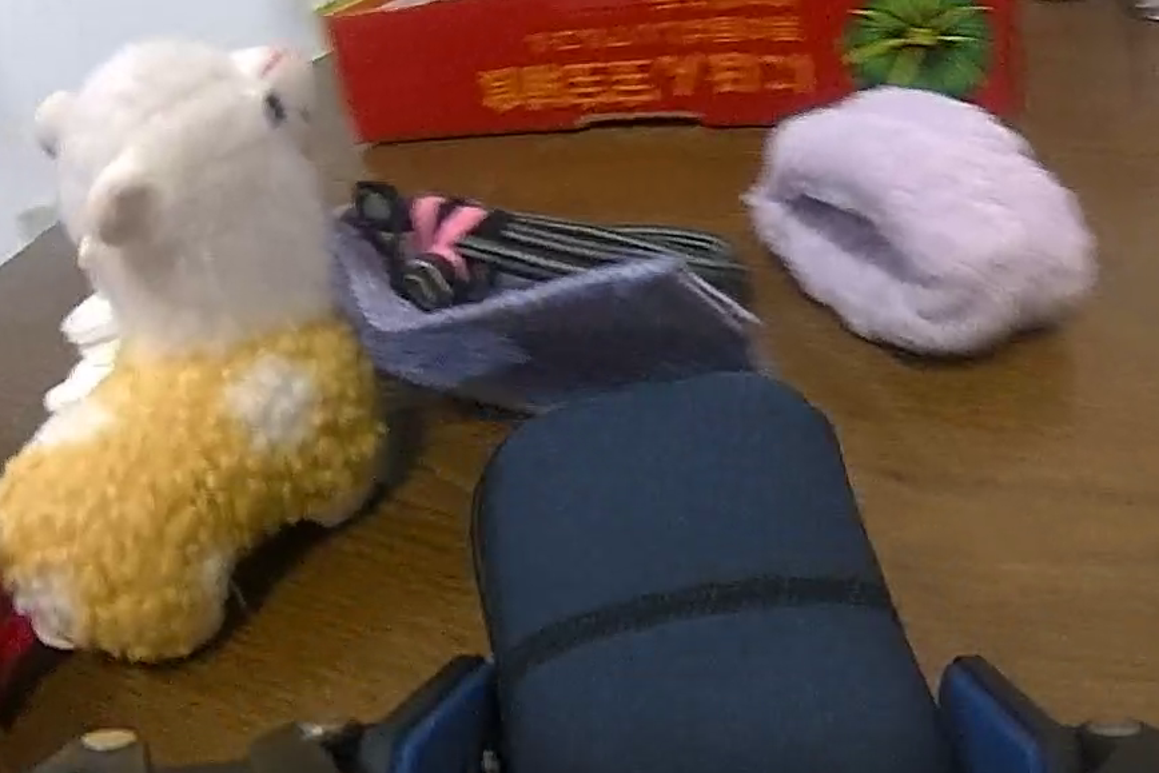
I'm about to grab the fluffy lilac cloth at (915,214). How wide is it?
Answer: 6.8 cm
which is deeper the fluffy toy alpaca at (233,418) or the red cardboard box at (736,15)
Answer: The red cardboard box
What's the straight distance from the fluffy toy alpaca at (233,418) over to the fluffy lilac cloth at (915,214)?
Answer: 15.8 cm
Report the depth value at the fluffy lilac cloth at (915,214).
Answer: 22.6 cm
